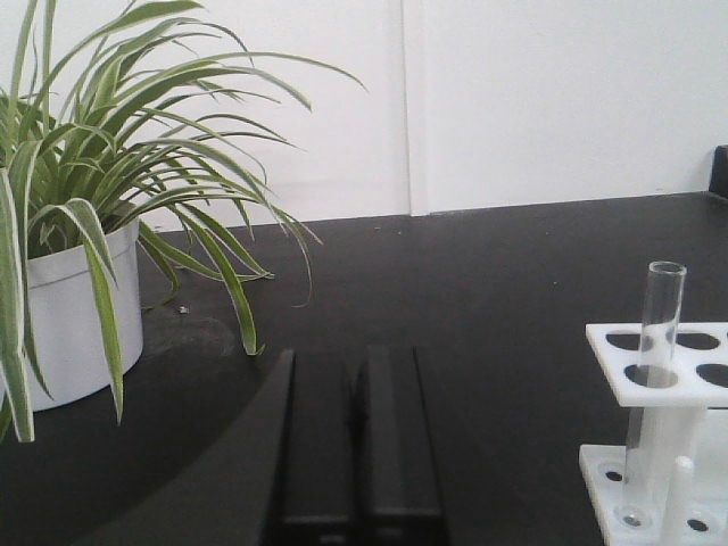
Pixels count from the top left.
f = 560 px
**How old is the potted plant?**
The photo can't tell us the plant's age.

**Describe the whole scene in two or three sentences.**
A leafy green-and-cream striped plant in a white pot stands on the left of a black tabletop, and a white rack holding a clear tube is at the right edge. Dark gripper fingers reach in from the bottom centre, and a plain white wall fills the background.

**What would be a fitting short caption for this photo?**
Potted plant and tube rack on a black table

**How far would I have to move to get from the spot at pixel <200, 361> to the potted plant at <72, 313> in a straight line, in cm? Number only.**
11.6

